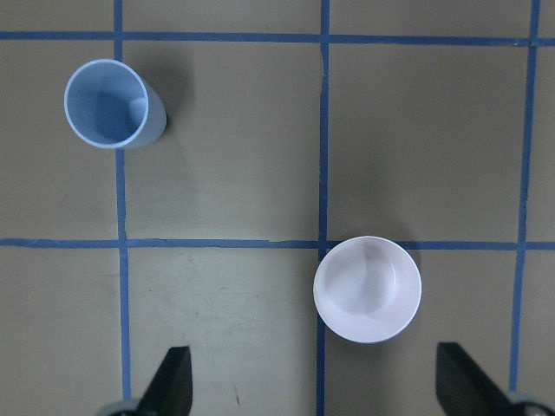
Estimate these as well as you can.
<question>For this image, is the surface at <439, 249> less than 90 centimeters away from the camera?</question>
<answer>Yep.</answer>
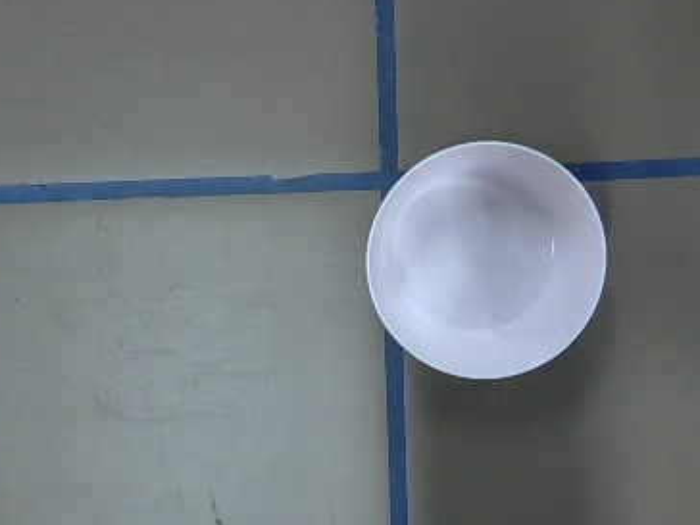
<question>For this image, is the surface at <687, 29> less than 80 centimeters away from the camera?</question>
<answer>Yep.</answer>
